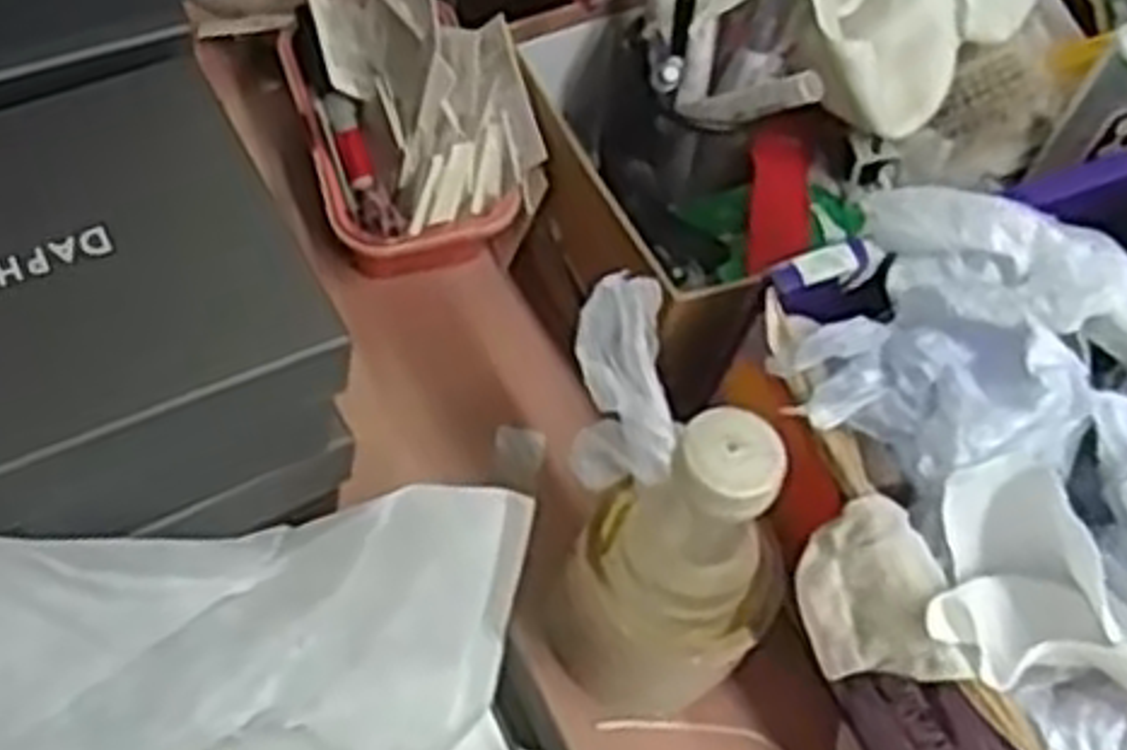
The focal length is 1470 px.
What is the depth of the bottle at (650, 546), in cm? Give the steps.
Endpoints: (781, 434), (578, 688)
Physical span ≈ 13.6 cm
Span in the image = sqrt((781 - 578)^2 + (688 - 434)^2) = 325 px
Depth = focal length * physical span / span in the image = 1470 * 13.6 / 325 = 61.5 cm
